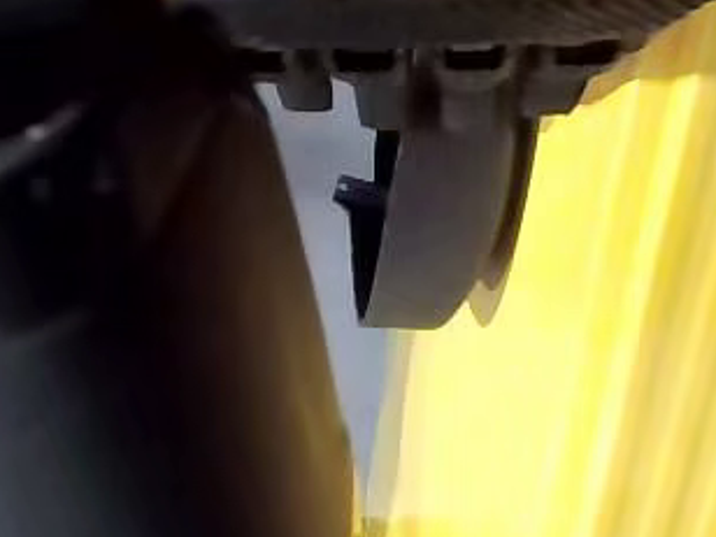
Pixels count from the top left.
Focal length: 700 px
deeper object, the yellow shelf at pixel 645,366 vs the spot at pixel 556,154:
spot at pixel 556,154
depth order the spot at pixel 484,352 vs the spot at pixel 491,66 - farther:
spot at pixel 484,352
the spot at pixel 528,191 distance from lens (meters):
0.188
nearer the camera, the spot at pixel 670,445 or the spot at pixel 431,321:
spot at pixel 670,445
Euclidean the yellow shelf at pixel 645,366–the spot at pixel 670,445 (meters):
0.015
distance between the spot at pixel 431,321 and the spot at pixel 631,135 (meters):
0.106
